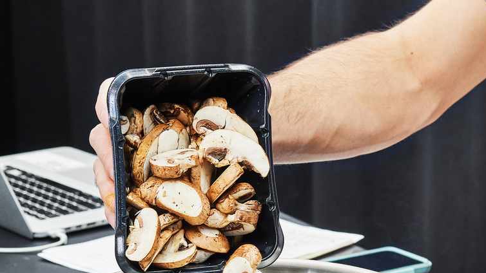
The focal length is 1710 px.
Guess how far the smartphone is from the lens. -> ~5.9 ft
How far away does the black plastic mushroom container near (182,92) sit from the point where this was shot? -> ~4.2 ft
Is distance camera to the laptop keyboard smaller than 3 ft? -> Nope
Work out which of the point at (149,120) and the point at (294,150) is closer to the camera. -> The point at (149,120)
Compute the depth of the point at (201,157) in camera coordinates. -> ~4.1 ft
Looking at this photo, what's the depth of the container of mushrooms near (192,169)? -> ~4.1 ft
What's the range from the camera to the point at (156,112)? -> ~4.2 ft
